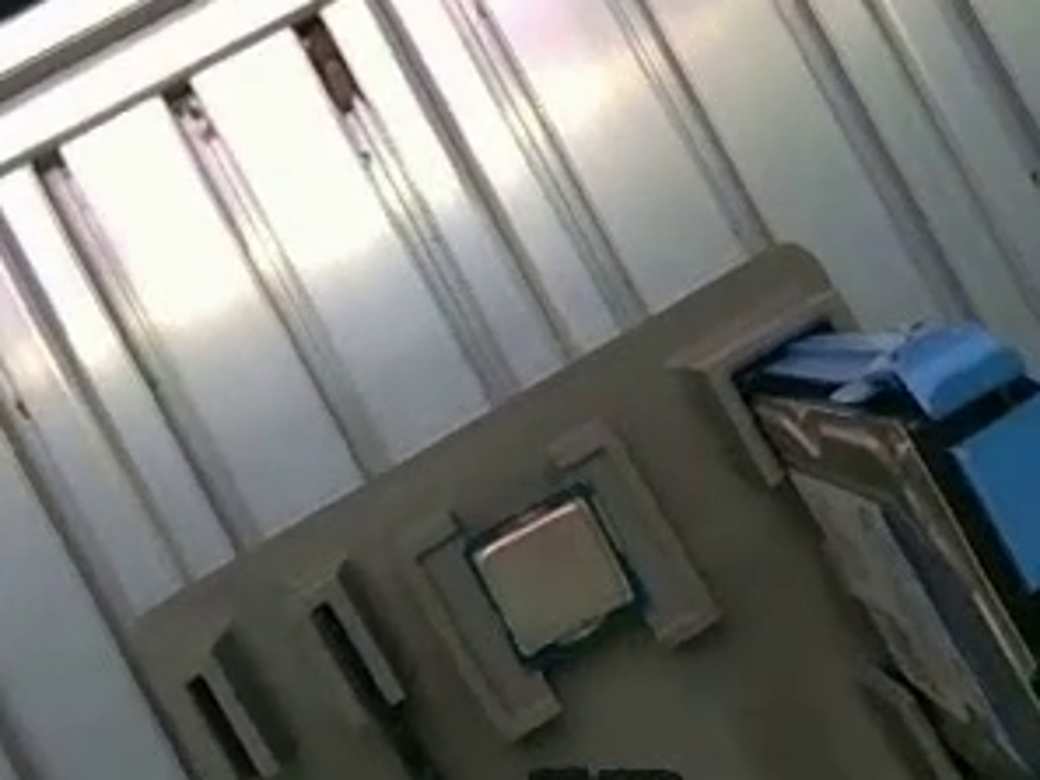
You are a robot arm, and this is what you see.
How far should the jaws open to grab the small square silver processor chip, in millimeters? Tell me briefly. Somewhere near 34 mm.
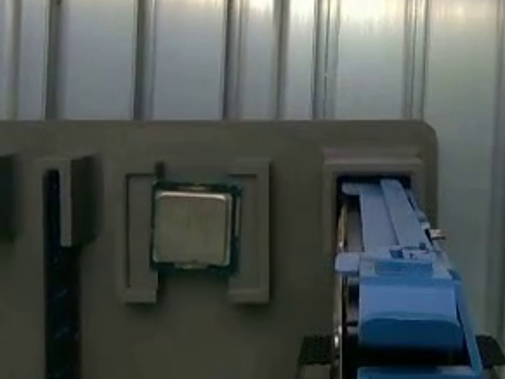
How far should the jaws open to grab the square silver chip, in millimeters? Tell me briefly. Somewhere near 34 mm.
